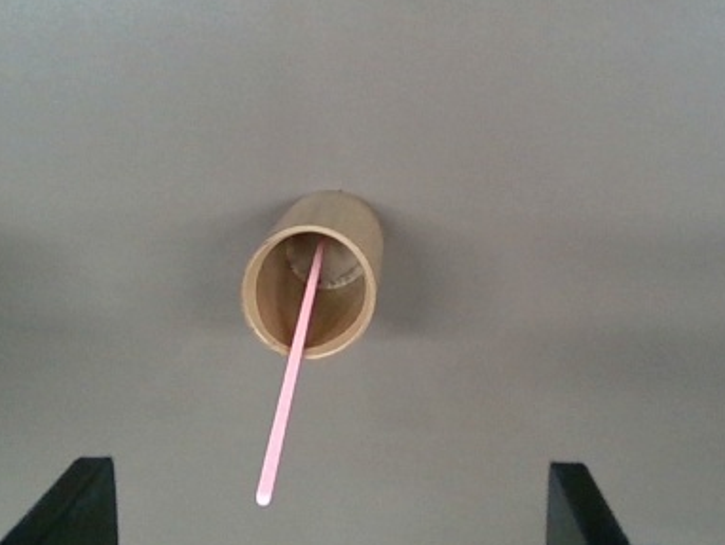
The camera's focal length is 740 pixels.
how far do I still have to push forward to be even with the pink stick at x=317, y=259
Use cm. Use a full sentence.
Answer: Only counting the approach direction, the pink stick at x=317, y=259 is forward of the fingertip plane by 32.6 centimetres.
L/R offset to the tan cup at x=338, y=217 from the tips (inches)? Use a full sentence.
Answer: The sideways correction needed to align the end effector with the tan cup at x=338, y=217 is 0.7 inches to the left.
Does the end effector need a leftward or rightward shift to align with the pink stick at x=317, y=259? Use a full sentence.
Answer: With the gripper as reference, the pink stick at x=317, y=259 sits to the left.
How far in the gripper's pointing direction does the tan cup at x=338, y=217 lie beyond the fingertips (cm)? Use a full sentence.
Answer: Along where the gripper points, the separation between its tips and the tan cup at x=338, y=217 is 30.4 centimetres.
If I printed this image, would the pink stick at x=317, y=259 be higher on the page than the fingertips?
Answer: Yes.
